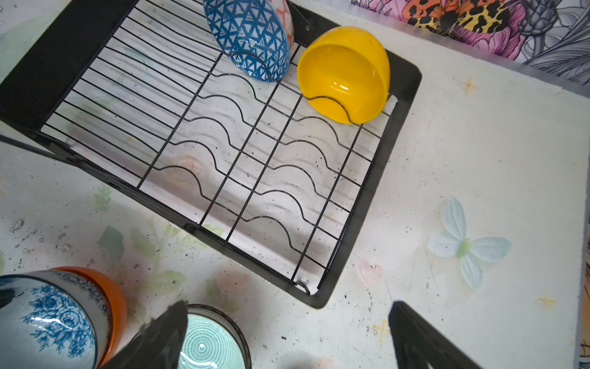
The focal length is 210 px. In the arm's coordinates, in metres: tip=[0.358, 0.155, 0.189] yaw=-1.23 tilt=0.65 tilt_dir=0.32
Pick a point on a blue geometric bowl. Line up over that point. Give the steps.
Blue geometric bowl: pixel (244, 22)
Where the gripper would land: (284, 263)
Gap right in the picture ≈ -0.046 m
Gap up in the picture ≈ 0.255 m
Picture right, in the arm's axes = (cos(yaw), sin(yaw)) = (cos(-1.23), sin(-1.23)) = (0.334, -0.942)
Picture up, in the arm's axes = (-sin(yaw), cos(yaw)) = (0.942, 0.334)
Move = gap right · picture right + gap up · picture up = -0.046 · (0.334, -0.942) + 0.255 · (0.942, 0.334) = (0.225, 0.129) m
Target = tip + move = (0.358, 0.155) + (0.225, 0.129) = (0.583, 0.284) m
Length of the move = √(0.225² + 0.129²) = 0.259 m
Lined up already (within 0.02 m)? 0.259 ≥ 0.02, so no
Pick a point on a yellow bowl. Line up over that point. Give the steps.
Yellow bowl: pixel (343, 67)
Where the gripper would land: (284, 263)
Gap right in the picture ≈ 0.071 m
Gap up in the picture ≈ 0.224 m
Picture right, in the arm's axes = (cos(yaw), sin(yaw)) = (cos(-1.23), sin(-1.23)) = (0.334, -0.942)
Picture up, in the arm's axes = (-sin(yaw), cos(yaw)) = (0.942, 0.334)
Move = gap right · picture right + gap up · picture up = 0.071 · (0.334, -0.942) + 0.224 · (0.942, 0.334) = (0.235, 0.008) m
Target = tip + move = (0.358, 0.155) + (0.235, 0.008) = (0.593, 0.163) m
Length of the move = √(0.235² + 0.008²) = 0.235 m
Lined up already (within 0.02 m)? 0.235 ≥ 0.02, so no
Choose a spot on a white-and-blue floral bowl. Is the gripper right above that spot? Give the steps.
White-and-blue floral bowl: pixel (48, 339)
Where the gripper would land: (284, 263)
Gap right in the picture ≈ -0.191 m
Gap up in the picture ≈ -0.043 m
Picture right, in the arm's axes = (cos(yaw), sin(yaw)) = (cos(-1.23), sin(-1.23)) = (0.334, -0.942)
Picture up, in the arm's axes = (-sin(yaw), cos(yaw)) = (0.942, 0.334)
Move = gap right · picture right + gap up · picture up = -0.191 · (0.334, -0.942) + (-0.043) · (0.942, 0.334) = (-0.104, 0.166) m
Target = tip + move = (0.358, 0.155) + (-0.104, 0.166) = (0.254, 0.321) m
Length of the move = √((-0.104)² + 0.166²) = 0.196 m
Lined up (within 0.02 m)? 0.196 ≥ 0.02, so no
